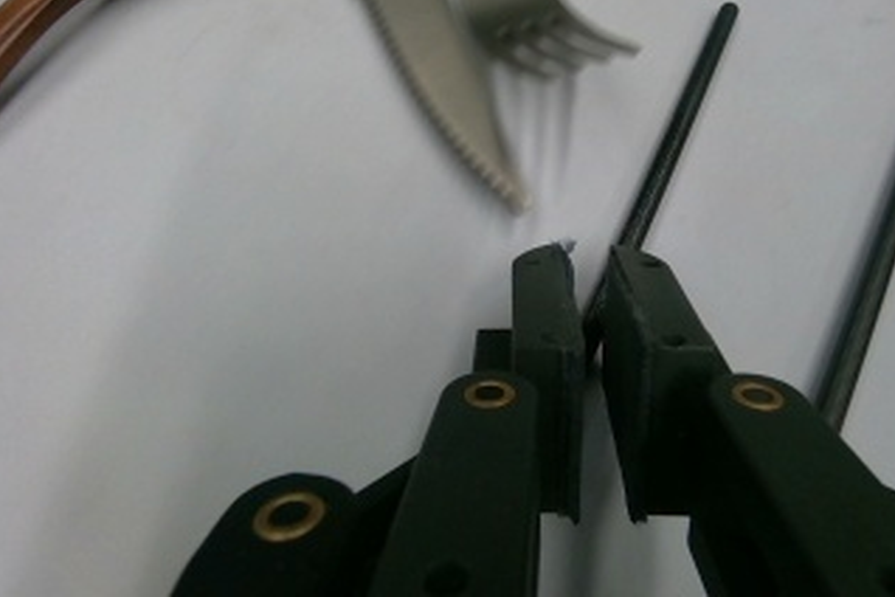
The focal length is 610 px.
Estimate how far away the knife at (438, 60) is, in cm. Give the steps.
Real span ≈ 1.7 cm
Edge pixels: (402, 77), (471, 46)
Span in pixels = √((471 - 402)² + (77 - 46)²) = 76 px
Depth = focal length × real span / span in pixels = 610 × 1.7 / 76 = 13.6 cm
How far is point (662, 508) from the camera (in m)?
0.078
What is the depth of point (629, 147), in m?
0.134
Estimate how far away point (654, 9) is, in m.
0.148
